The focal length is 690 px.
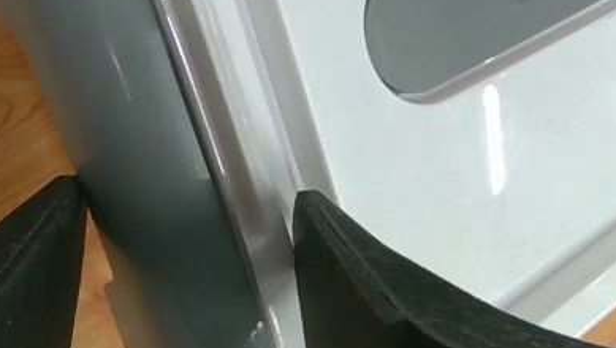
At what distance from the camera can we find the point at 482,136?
18.2 centimetres

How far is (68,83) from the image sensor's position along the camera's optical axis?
0.388 ft

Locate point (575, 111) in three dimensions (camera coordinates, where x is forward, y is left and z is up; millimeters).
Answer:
(202, -73, 18)

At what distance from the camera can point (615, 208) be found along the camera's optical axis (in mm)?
218

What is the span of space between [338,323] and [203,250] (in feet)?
0.127

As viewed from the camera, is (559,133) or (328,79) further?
(559,133)

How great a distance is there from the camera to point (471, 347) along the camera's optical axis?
0.070 m

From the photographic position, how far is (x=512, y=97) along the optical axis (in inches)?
7.35

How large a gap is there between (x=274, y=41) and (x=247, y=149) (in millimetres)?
24

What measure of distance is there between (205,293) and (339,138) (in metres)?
0.047

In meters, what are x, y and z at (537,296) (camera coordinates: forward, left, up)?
(0.204, -0.062, -0.033)

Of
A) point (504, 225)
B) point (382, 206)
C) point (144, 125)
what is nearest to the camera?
point (144, 125)

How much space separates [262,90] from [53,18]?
46mm

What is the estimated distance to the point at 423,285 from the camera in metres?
0.096

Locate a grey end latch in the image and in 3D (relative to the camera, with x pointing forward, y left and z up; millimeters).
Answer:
[129, 122], at (121, 33, 9)

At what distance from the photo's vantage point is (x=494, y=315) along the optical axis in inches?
3.45

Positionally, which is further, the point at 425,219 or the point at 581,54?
the point at 581,54

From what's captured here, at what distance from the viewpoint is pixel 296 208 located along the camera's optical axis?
5.50 inches
